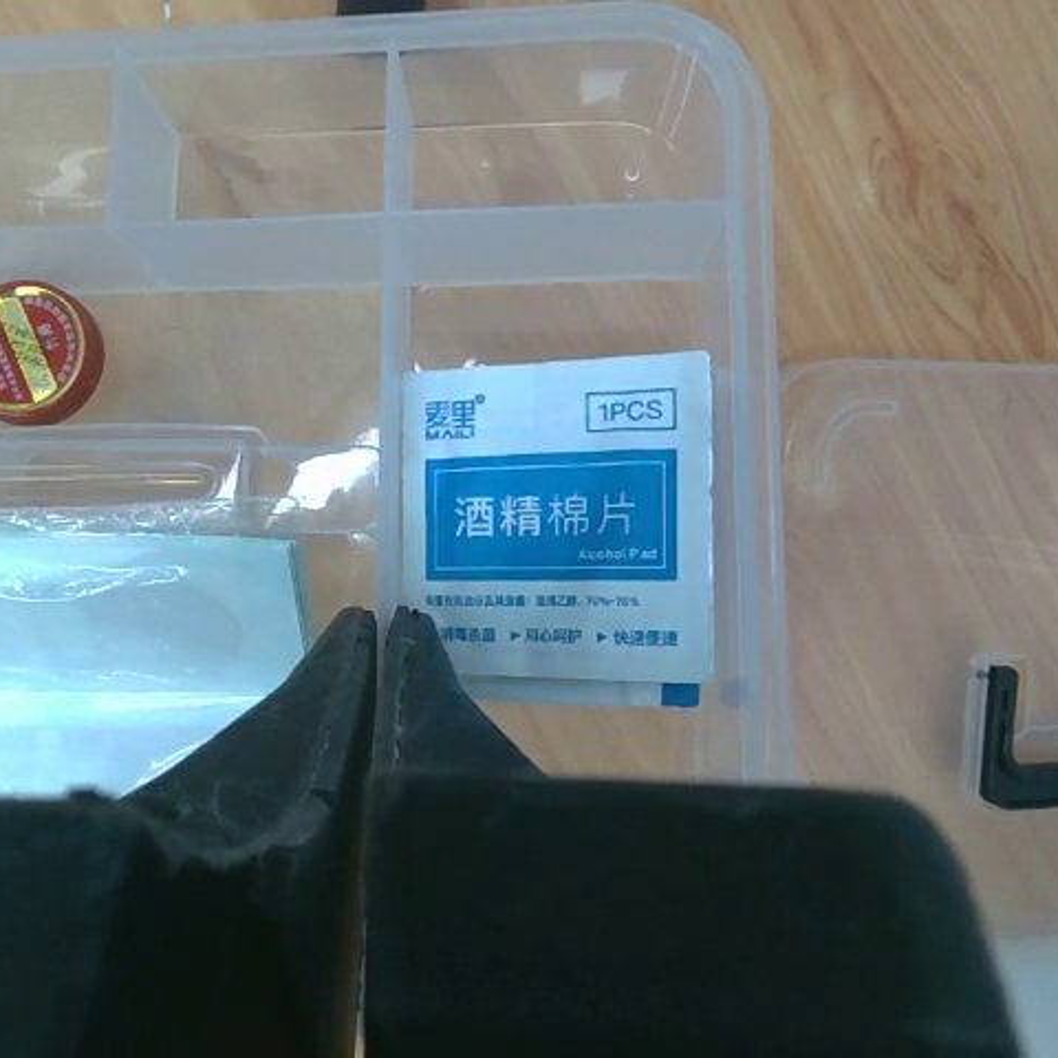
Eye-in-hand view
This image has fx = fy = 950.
1. the blue-and-white pad packet @ (x=558, y=450), width
4.6 centimetres
